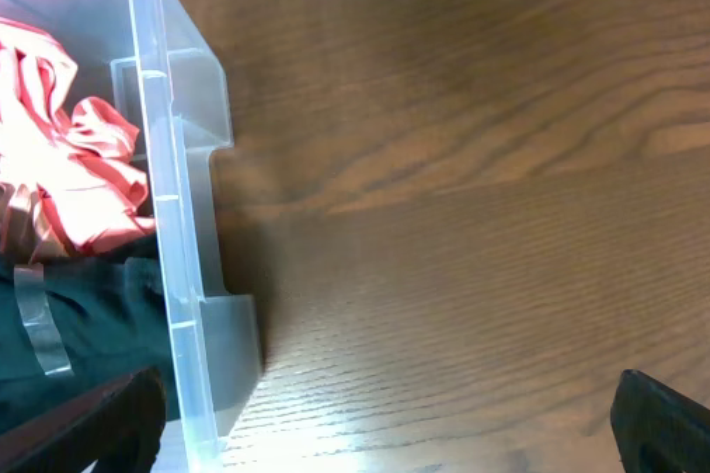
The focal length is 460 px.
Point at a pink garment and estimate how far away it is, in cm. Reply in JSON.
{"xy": [18, 148], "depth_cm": 24.9}
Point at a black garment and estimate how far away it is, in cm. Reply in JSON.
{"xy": [103, 289], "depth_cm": 23.4}
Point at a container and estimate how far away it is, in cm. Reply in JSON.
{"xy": [112, 35], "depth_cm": 30.9}
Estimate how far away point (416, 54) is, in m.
0.316
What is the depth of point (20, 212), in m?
0.256
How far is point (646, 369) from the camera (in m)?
0.307
